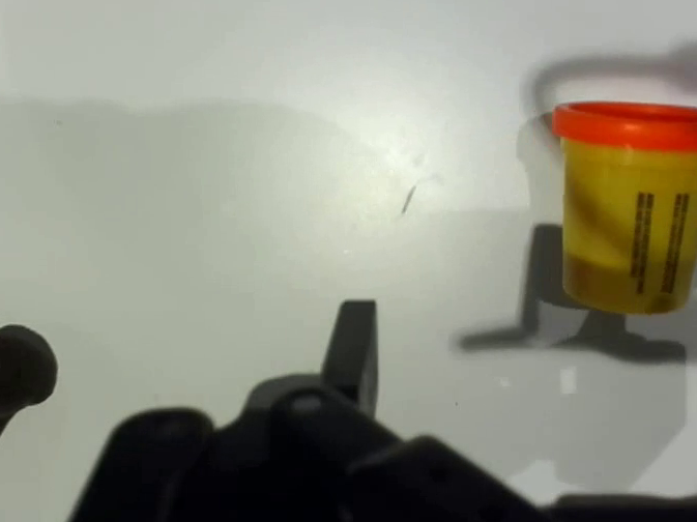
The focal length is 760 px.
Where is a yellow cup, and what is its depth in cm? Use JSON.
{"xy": [645, 148], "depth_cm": 19.9}
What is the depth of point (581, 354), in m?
0.258
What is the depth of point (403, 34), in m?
0.255
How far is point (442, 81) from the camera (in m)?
0.255
